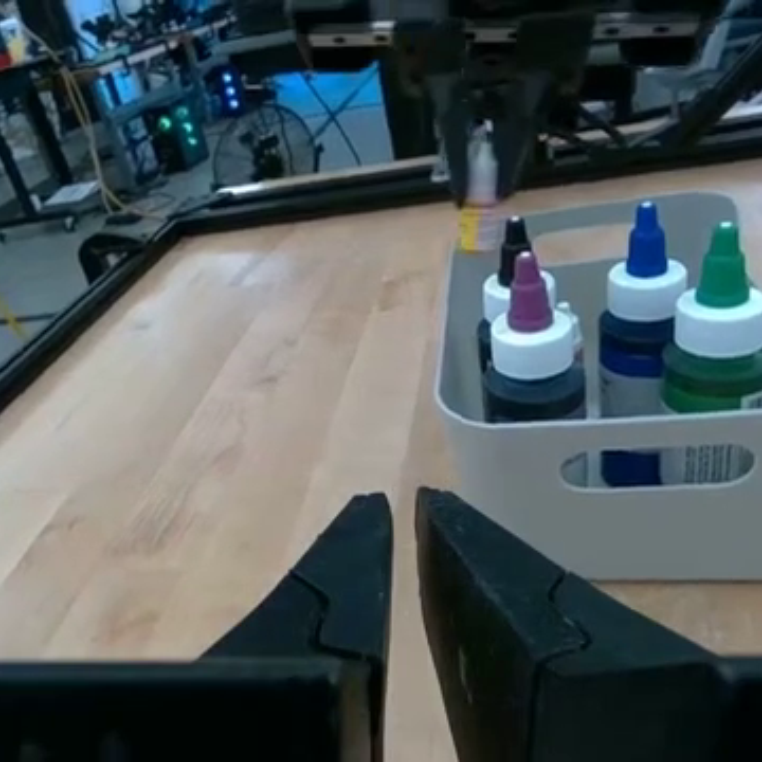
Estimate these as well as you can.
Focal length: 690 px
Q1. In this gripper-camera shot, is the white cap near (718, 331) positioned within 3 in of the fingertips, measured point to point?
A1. no

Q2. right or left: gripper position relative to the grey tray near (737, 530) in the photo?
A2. left

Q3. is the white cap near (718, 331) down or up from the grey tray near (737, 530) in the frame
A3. up

